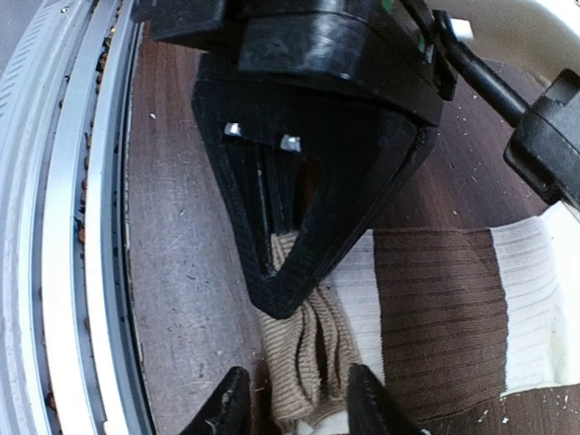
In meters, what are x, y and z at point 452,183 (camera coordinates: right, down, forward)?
(0.083, -0.017, 0.146)

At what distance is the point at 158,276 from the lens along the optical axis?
0.12m

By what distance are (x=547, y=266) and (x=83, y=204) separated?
0.25 meters

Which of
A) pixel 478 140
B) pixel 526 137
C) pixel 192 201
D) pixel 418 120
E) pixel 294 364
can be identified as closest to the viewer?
pixel 526 137

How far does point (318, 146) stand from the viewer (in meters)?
0.07

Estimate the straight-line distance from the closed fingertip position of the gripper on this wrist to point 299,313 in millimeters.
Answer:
26

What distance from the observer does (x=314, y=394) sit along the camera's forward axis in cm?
9.4

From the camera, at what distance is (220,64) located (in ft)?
0.26

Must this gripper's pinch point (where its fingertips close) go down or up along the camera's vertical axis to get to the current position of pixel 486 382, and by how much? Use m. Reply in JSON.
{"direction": "down", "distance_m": 0.023}

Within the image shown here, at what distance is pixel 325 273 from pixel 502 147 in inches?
5.83

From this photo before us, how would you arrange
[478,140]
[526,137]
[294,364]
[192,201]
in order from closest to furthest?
[526,137], [294,364], [192,201], [478,140]

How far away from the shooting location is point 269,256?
108mm

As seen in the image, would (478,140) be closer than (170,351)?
No

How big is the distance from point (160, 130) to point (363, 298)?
13.0cm

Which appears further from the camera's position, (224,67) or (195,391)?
(195,391)

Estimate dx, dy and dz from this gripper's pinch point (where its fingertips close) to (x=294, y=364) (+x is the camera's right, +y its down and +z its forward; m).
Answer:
(-0.001, -0.002, 0.008)

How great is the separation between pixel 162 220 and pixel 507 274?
171 millimetres

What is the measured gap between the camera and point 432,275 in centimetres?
12.8

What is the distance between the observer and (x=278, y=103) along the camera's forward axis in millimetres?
72

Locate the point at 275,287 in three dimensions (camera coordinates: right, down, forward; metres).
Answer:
(-0.006, 0.024, 0.101)

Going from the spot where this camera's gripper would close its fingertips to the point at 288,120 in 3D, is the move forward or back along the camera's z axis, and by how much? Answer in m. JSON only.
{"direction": "back", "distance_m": 0.020}

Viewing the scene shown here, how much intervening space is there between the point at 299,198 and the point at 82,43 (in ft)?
0.73

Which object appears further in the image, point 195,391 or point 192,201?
point 192,201

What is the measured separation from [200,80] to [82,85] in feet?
0.47

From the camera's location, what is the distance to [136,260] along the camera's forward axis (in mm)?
124

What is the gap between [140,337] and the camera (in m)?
0.11

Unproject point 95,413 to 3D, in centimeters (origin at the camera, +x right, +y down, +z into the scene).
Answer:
(-8.8, 8.8, 9.7)
